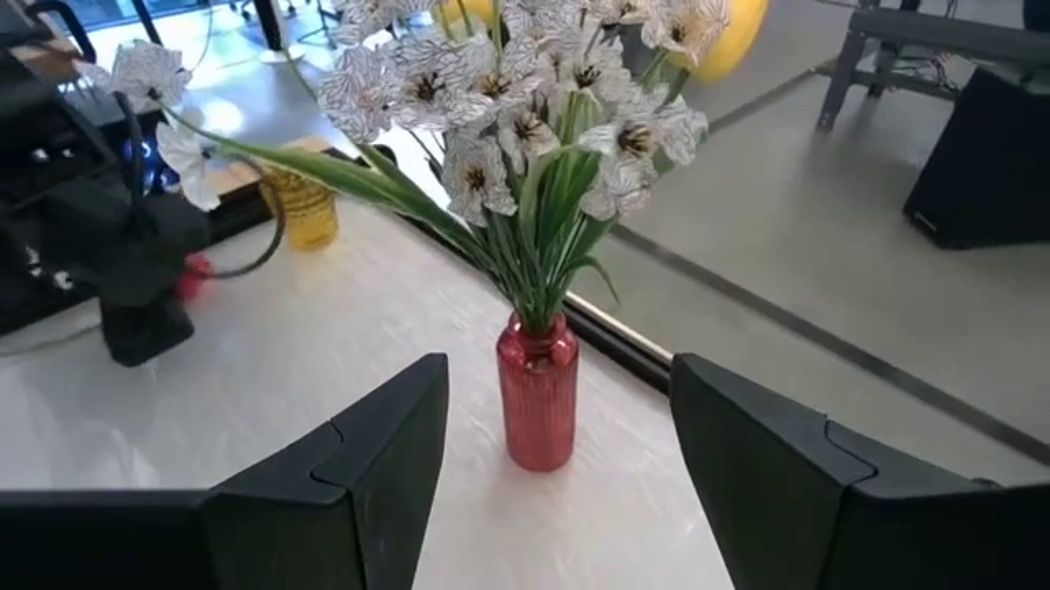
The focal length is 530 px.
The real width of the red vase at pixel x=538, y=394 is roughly 2.0 inches.
